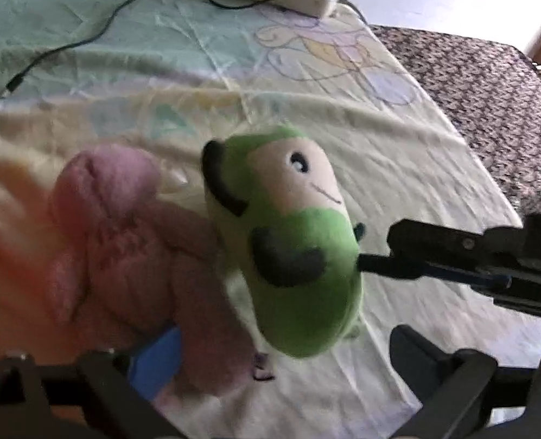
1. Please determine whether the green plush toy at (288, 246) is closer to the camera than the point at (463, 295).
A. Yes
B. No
A.
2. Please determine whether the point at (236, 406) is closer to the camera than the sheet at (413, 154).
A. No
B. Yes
B.
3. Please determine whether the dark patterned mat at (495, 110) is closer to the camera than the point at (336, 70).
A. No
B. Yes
A.
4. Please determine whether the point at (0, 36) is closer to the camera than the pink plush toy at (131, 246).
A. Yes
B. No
B.
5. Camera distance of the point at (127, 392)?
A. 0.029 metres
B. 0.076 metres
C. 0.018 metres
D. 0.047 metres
B.
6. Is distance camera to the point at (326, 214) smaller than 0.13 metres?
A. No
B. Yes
A.
